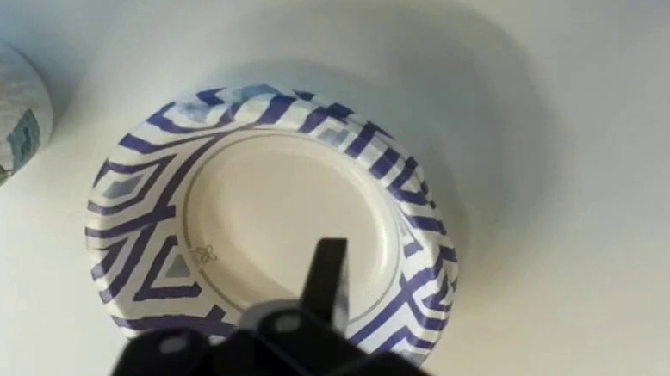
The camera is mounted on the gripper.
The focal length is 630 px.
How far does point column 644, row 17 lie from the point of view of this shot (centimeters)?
22.7 centimeters.

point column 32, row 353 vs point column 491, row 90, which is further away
Point column 32, row 353.

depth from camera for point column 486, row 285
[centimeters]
28.7 centimeters.

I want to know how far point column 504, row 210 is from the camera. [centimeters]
27.0 centimeters.

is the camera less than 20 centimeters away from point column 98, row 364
No.

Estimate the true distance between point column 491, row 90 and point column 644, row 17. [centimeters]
6.2 centimeters.

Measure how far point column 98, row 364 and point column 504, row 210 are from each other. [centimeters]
23.1 centimeters.

